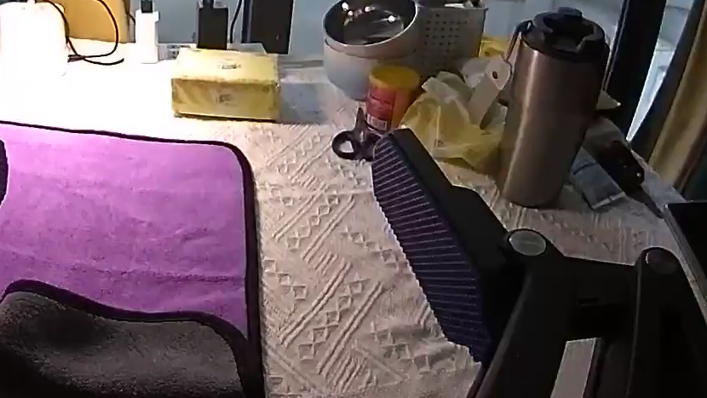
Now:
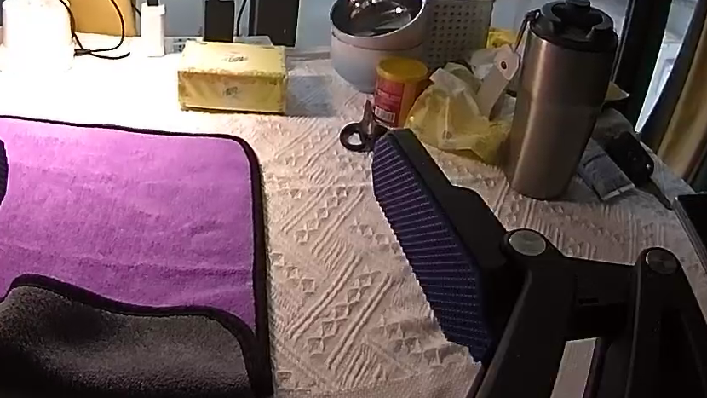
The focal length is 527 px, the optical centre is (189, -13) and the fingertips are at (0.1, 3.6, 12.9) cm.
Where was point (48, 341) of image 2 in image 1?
[42, 345]
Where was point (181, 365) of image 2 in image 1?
[174, 369]
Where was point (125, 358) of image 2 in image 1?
[118, 362]
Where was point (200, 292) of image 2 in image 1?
[192, 298]
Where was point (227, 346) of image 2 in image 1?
[218, 351]
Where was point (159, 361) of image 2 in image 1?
[152, 366]
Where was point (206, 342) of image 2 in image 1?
[198, 346]
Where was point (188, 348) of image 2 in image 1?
[180, 353]
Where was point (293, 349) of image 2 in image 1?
[284, 355]
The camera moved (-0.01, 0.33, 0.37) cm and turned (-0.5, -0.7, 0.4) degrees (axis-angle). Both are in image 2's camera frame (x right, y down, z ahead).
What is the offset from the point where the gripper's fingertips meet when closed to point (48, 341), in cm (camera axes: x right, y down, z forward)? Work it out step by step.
Match in image 1: (42, 345)
Lens distortion: too large to triangulate
Estimated depth ≈ 23.3 cm
Right of the camera ≈ -7.7 cm
Down from the camera ≈ 19.4 cm
Offset = (right, down, depth) - fingertips = (-7.7, 19.4, 23.3) - (0.1, 3.6, 12.9) = (-7.8, 15.8, 10.4) cm
Would closing now pinch that exact spot? no
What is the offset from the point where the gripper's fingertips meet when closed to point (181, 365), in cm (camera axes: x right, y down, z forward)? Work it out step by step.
Match in image 1: (174, 369)
Lens distortion: too large to triangulate
Estimated depth ≈ 23.6 cm
Right of the camera ≈ -0.4 cm
Down from the camera ≈ 20.9 cm
Offset = (right, down, depth) - fingertips = (-0.4, 20.9, 23.6) - (0.1, 3.6, 12.9) = (-0.5, 17.3, 10.7) cm
Would closing now pinch that exact spot? no
